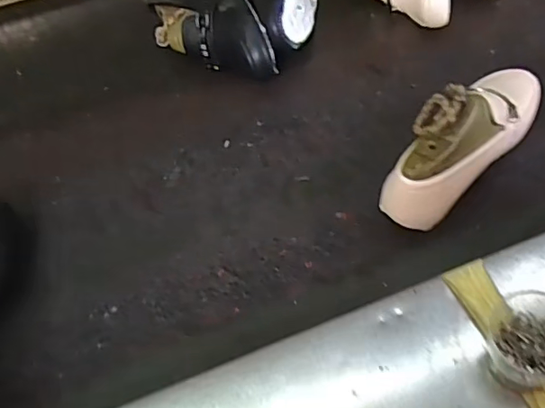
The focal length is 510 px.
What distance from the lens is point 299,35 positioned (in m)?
0.67

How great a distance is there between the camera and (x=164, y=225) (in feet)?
1.77

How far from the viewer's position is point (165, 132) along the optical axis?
2.054 ft

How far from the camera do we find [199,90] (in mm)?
663

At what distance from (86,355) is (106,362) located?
0.02 meters

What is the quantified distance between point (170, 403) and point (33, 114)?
0.45 metres

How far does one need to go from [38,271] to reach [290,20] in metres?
0.40

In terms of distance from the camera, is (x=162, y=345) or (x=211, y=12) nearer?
(x=162, y=345)

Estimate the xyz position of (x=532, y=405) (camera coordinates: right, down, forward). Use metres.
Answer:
(0.181, 0.139, 0.317)

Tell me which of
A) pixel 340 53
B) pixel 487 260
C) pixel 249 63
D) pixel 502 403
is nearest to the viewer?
pixel 502 403

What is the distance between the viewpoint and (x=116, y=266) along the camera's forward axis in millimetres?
509

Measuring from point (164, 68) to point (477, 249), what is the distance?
17.99 inches

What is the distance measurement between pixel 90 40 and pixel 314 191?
43.0 cm

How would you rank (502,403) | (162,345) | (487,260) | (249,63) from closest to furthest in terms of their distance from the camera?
1. (502,403)
2. (487,260)
3. (162,345)
4. (249,63)

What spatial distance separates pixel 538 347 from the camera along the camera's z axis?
31.3 cm

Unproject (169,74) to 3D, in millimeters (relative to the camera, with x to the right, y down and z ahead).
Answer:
(-122, -155, 695)

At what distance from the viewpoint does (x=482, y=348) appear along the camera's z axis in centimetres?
34.9

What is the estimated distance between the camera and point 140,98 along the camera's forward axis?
67.9 centimetres

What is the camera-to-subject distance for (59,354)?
45.3 cm

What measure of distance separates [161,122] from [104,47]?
0.621ft

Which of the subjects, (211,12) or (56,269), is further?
(211,12)

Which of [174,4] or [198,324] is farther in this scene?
[174,4]

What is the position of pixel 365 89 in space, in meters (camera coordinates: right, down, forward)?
(0.115, -0.132, 0.628)
